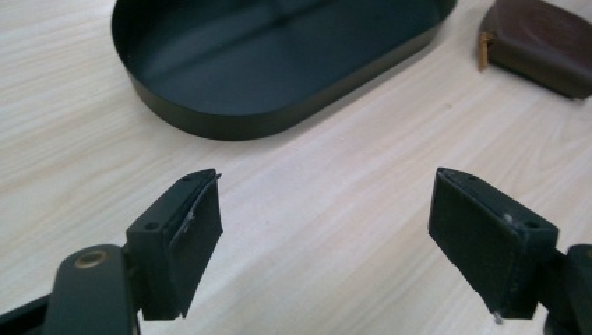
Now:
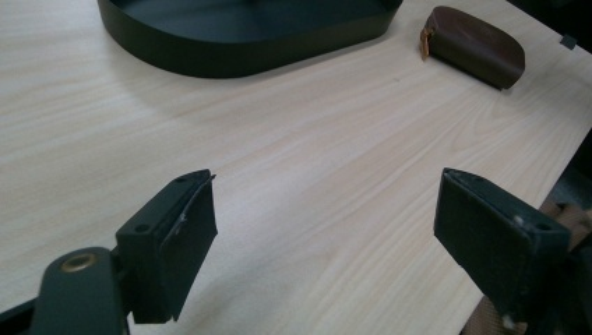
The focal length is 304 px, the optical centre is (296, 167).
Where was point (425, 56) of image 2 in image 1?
[482, 67]
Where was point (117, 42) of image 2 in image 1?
[151, 109]
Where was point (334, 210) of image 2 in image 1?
[385, 291]
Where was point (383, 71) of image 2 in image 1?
[433, 97]
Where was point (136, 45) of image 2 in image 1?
[169, 116]
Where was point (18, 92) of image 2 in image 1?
[68, 189]
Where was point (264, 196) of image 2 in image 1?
[314, 283]
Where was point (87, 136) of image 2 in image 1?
hidden
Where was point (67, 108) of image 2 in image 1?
[114, 201]
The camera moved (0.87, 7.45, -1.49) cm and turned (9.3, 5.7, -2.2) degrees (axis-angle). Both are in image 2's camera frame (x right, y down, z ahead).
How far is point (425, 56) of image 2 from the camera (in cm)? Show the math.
Same point in image 1: (482, 67)
Lens distortion: small
Corrected for the turn = (482, 67) rotated by (-9.3, -5.7, 2.2) degrees = (439, 129)
Shift in y = 129 - 56 = 73 px
Pixels from centre = 129 - 167 = -38 px
Depth = (focal length × move down - pixels from centre × move ahead) / shift = (304 × 7.45 - (-38) × (-1.49)) / 73 = (2264.8 - 56.62) / 73 = 2208.18 / 73 = 30.2 cm
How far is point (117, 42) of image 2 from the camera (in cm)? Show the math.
Same point in image 1: (151, 109)
Lens distortion: small
Corrected for the turn = (151, 109) rotated by (-9.3, -5.7, 2.2) degrees = (117, 151)
Shift in y = 151 - 42 = 109 px
Pixels from centre = 151 - 167 = -16 px
Depth = (focal length × move down - pixels from centre × move ahead) / shift = (304 × 7.45 - (-16) × (-1.49)) / 109 = (2264.8 - 23.84) / 109 = 2240.96 / 109 = 20.6 cm
